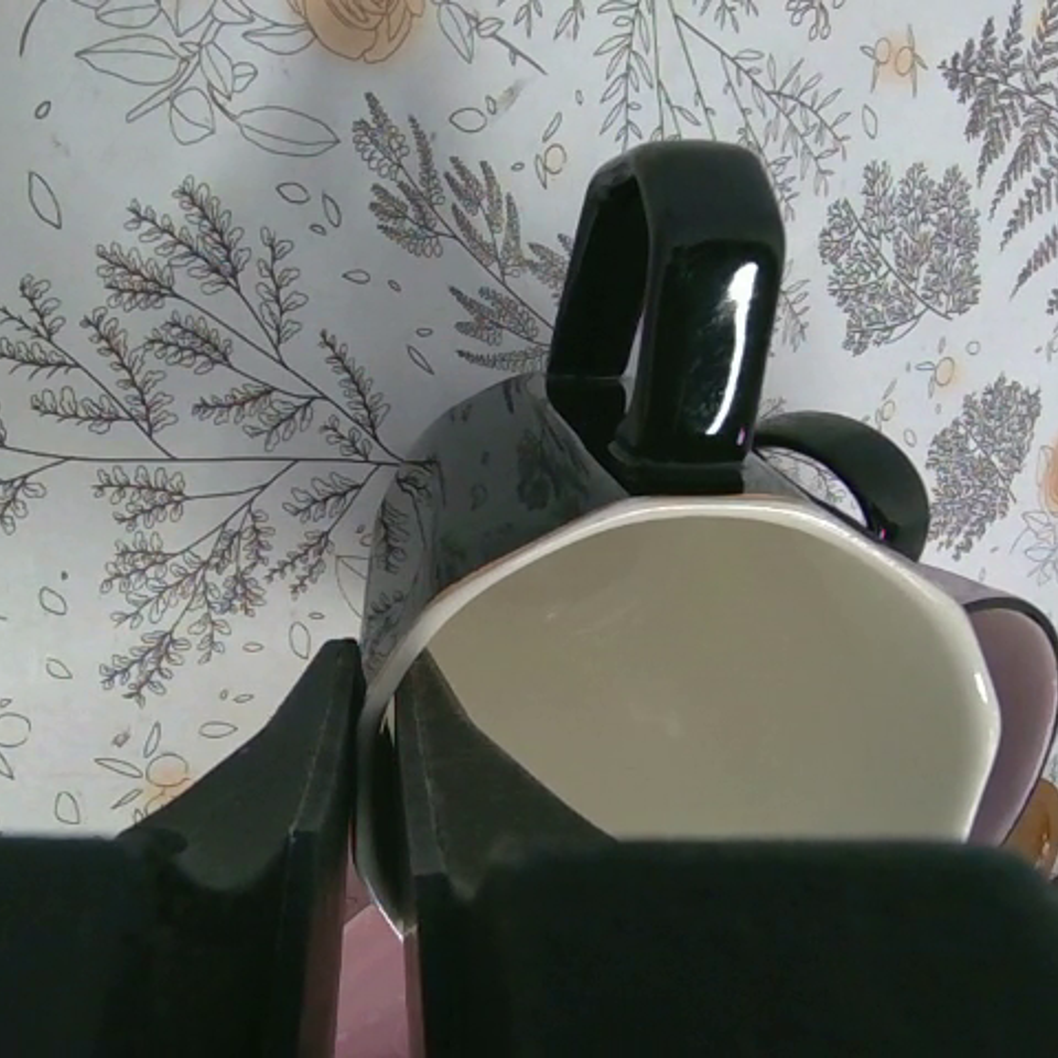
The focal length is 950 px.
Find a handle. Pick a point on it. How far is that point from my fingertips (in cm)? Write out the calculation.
Where the fingertips would meet: at (377, 659), depth ≈ 14.9 cm
Handle: at (818, 435), depth ≈ 18.6 cm
Ahead = object depth − fingertip depth = 18.6 − 14.9 = 3.7 cm
Right of the fingertips ≈ 8.6 cm
Down from the fingertips ≈ -3.9 cm
Distance = √(ahead² + right² + down²) = √(3.7² + 8.6² + (-3.9)²) = 10.1 cm
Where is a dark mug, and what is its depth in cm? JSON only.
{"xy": [688, 640], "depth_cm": 15.0}
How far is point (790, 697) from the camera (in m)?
0.140
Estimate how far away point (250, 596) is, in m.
0.210
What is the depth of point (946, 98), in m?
0.257
